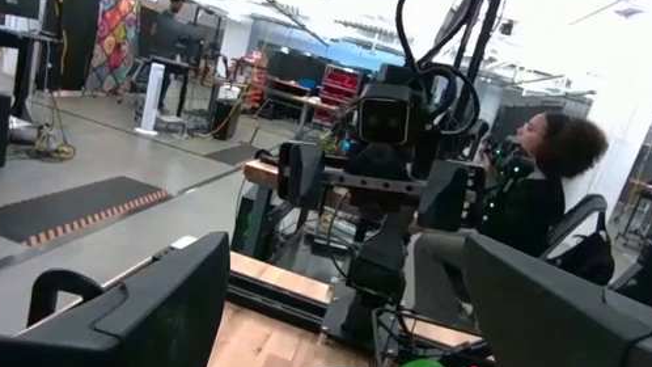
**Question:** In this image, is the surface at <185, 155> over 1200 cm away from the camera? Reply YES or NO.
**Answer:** NO

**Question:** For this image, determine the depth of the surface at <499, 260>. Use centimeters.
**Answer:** 9.0 cm

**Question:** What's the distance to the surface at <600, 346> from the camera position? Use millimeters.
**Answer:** 64 mm

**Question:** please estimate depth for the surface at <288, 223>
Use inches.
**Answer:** 107.0 in

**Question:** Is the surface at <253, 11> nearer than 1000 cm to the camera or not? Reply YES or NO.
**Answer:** YES

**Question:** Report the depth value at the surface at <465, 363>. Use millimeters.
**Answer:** 663 mm

